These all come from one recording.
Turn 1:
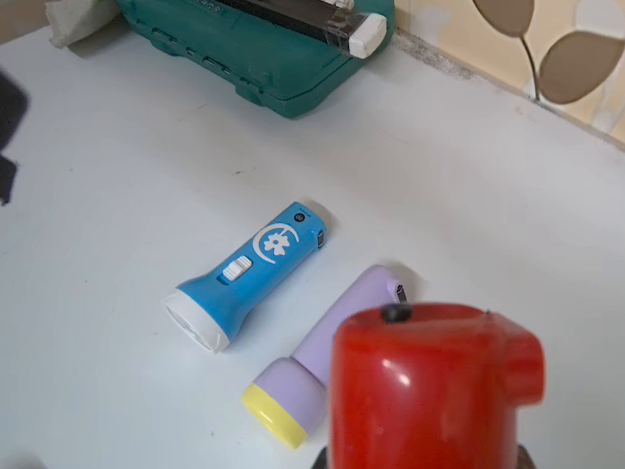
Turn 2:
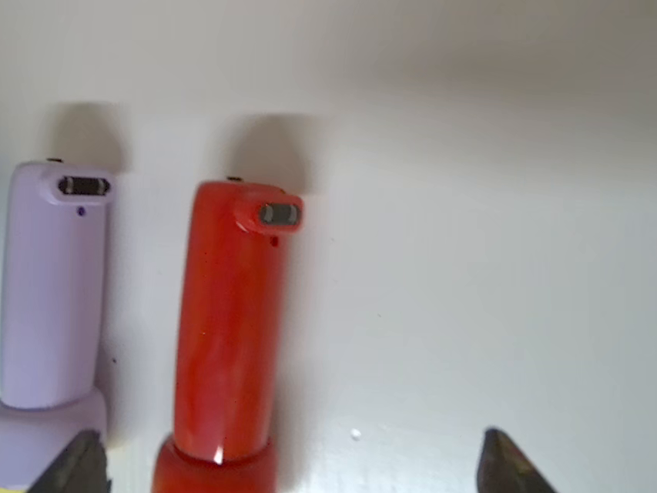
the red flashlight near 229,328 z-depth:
18 cm
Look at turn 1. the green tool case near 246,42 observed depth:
42 cm
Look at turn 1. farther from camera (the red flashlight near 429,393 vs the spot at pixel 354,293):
the spot at pixel 354,293
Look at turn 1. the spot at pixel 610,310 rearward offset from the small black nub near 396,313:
20 cm
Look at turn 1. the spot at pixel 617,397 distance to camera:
24 cm
